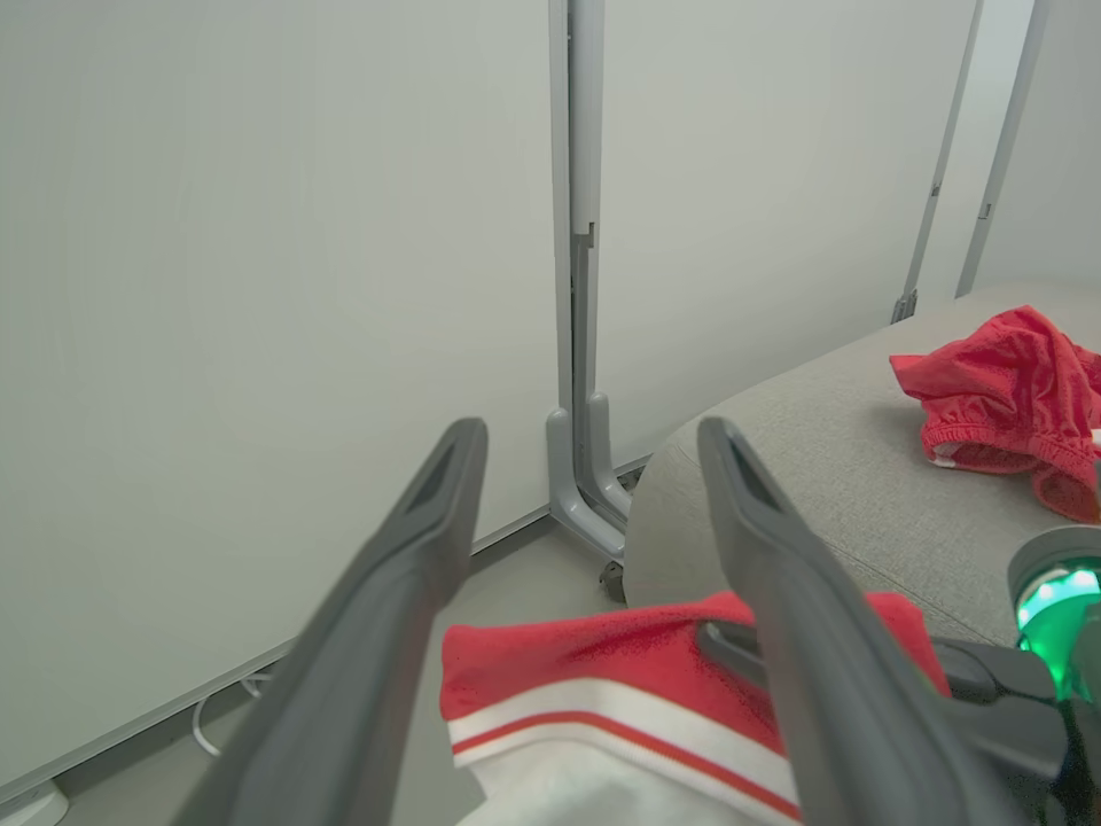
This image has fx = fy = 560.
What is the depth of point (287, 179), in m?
0.49
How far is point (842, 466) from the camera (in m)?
0.49
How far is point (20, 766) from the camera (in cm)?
49.8
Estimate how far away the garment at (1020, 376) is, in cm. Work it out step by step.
Real size ≈ 13.2 cm
Endpoints: (983, 472), (1044, 318)
Apparent size = √((1044 - 983)² + (472 - 318)²) = 166 px
Distance = focal length × real size / apparent size = 560 × 13.2 / 166 = 44.5 cm
